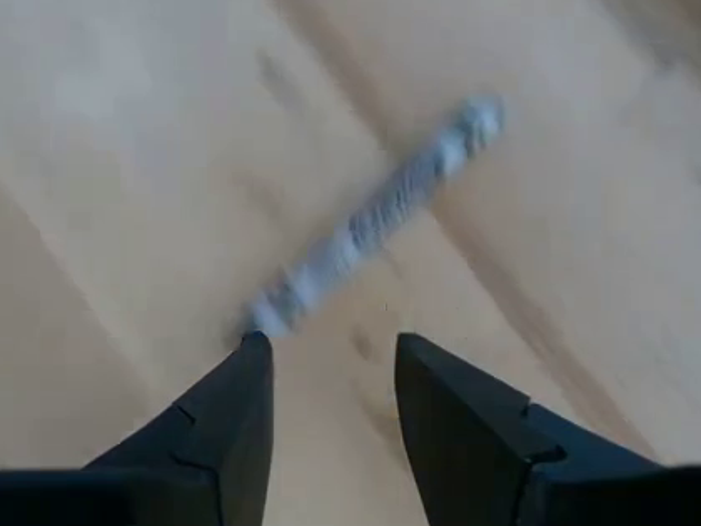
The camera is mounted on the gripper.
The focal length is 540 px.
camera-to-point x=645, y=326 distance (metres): 0.142
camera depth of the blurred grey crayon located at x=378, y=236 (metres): 0.140
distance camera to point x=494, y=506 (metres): 0.067
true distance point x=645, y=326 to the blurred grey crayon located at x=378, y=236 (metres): 0.070
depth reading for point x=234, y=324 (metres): 0.140
